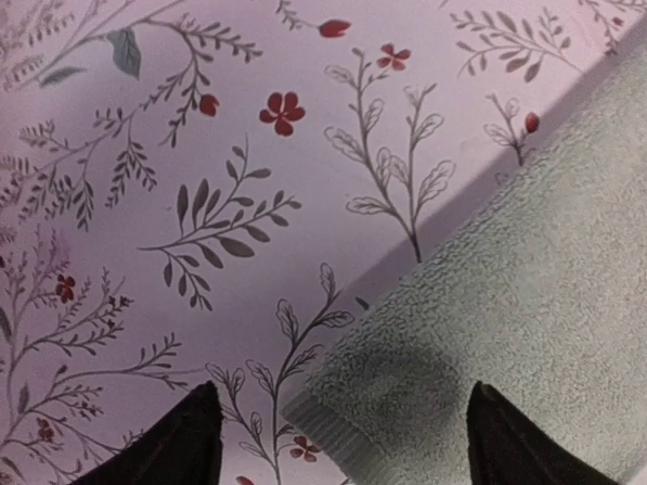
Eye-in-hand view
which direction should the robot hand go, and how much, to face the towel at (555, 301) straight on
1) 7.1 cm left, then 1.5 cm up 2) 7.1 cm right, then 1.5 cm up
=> 2)
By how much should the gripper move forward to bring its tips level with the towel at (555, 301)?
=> 2.5 cm
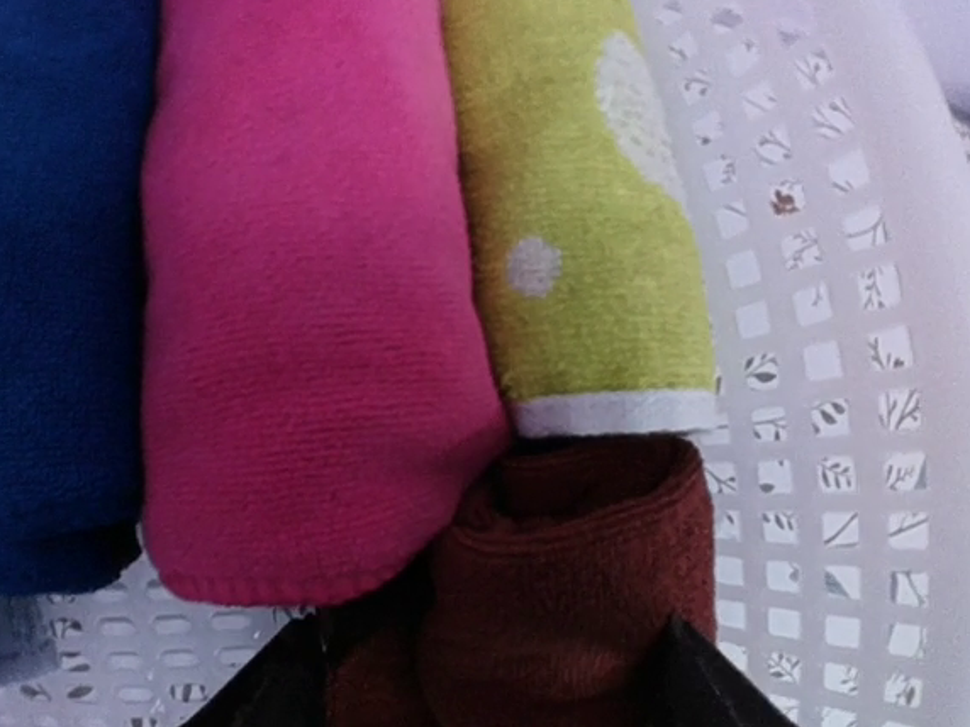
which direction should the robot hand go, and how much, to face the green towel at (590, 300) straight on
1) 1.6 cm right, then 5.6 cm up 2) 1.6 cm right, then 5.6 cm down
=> 1)
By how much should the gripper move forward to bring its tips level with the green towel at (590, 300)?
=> 2.5 cm
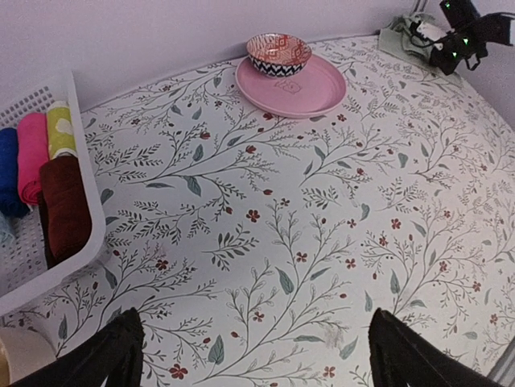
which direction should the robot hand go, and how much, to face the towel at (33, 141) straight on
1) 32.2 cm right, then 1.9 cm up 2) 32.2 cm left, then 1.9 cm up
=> 2)
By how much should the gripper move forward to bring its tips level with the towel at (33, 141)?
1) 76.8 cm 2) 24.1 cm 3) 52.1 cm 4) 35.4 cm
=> 2)
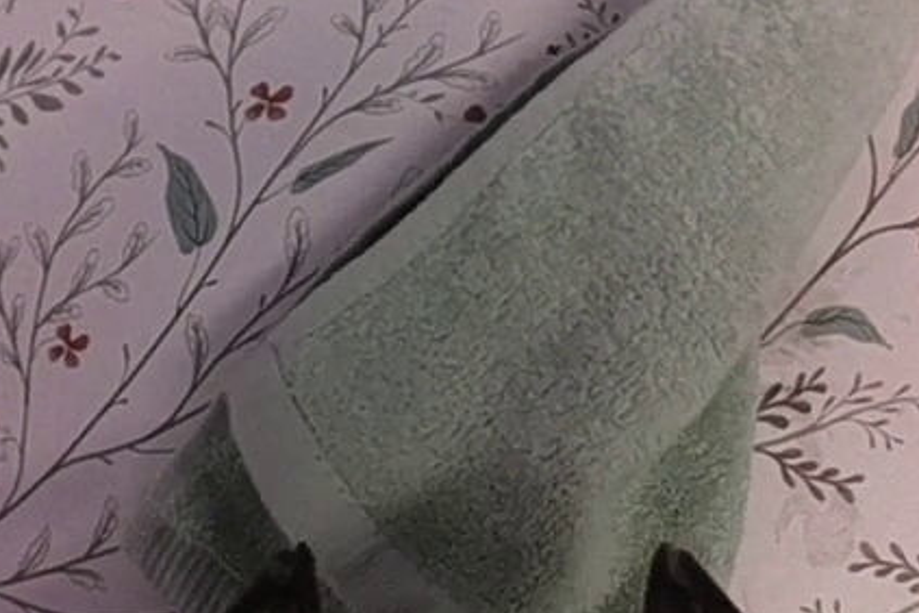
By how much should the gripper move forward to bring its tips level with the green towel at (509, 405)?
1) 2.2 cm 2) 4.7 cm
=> 2)
